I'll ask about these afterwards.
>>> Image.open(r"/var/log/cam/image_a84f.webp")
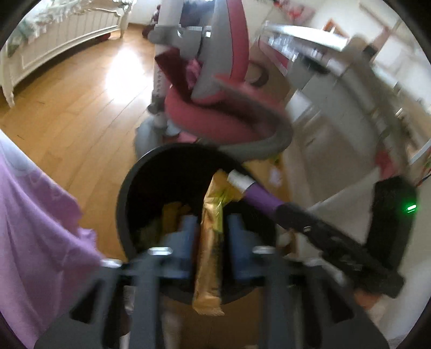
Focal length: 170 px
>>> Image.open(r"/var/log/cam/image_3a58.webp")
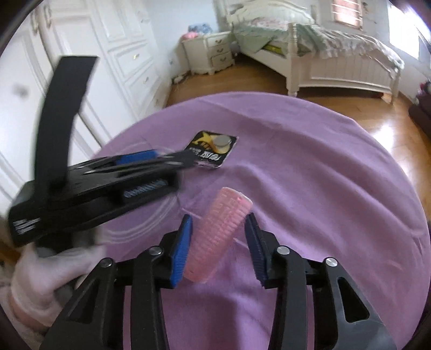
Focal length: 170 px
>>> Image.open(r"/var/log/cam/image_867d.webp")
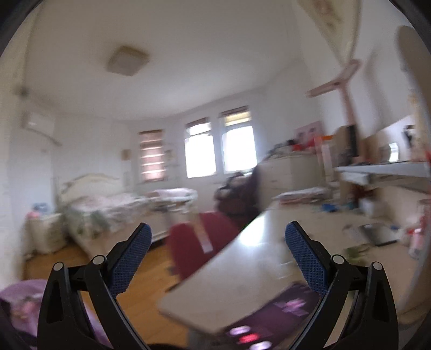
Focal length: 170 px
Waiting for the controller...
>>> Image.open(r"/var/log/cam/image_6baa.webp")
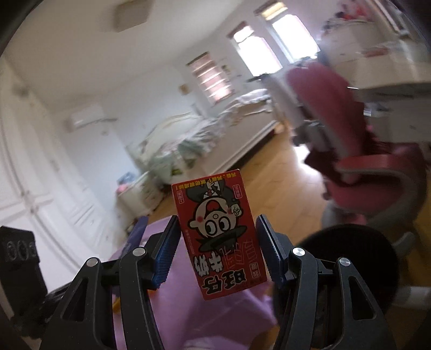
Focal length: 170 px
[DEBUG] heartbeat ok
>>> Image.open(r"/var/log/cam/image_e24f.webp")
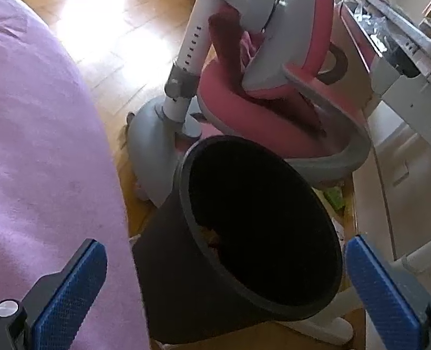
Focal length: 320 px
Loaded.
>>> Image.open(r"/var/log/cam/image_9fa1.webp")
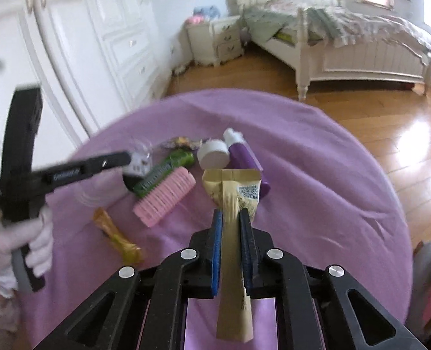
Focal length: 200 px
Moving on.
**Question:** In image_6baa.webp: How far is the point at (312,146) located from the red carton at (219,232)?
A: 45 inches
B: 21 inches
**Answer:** B

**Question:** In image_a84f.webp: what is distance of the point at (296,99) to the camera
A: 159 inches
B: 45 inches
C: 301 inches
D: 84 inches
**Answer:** B

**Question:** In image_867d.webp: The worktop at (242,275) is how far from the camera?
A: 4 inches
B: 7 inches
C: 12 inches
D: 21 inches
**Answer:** C

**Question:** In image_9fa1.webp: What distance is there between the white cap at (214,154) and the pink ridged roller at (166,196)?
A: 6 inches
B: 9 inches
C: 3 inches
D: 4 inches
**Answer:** C

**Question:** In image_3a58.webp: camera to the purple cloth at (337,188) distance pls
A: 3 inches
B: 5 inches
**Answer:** B

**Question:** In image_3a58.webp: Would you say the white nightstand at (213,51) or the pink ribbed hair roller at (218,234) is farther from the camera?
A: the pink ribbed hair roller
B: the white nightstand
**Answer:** B

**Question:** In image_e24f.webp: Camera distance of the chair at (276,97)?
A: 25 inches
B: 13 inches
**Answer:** A

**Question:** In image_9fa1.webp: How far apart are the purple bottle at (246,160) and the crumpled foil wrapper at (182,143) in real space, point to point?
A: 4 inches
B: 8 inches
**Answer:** A

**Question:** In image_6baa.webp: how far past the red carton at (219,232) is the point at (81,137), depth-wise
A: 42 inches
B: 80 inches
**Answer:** B

